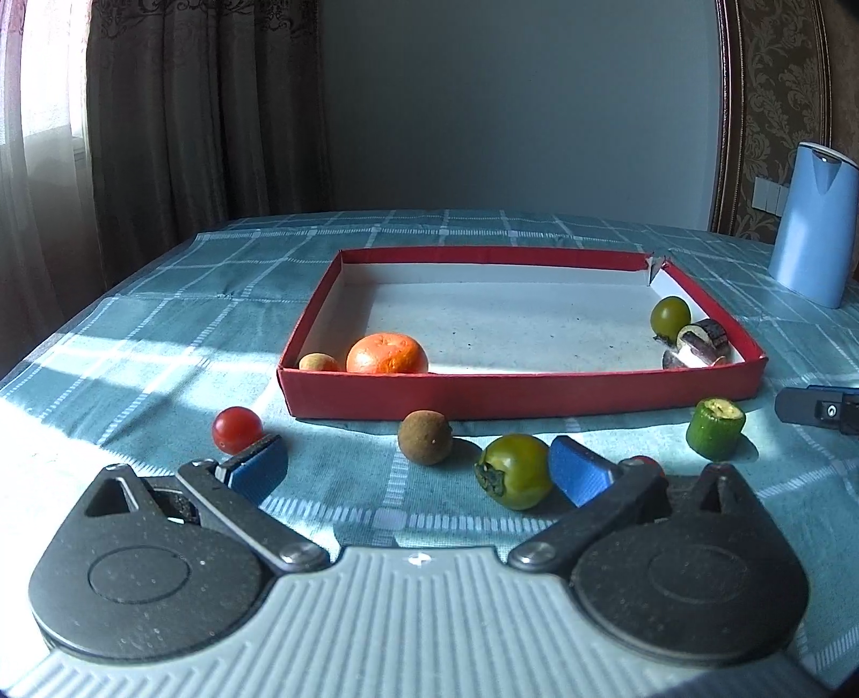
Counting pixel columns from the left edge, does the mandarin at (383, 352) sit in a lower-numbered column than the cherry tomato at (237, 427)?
No.

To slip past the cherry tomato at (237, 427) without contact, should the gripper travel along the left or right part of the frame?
Right.

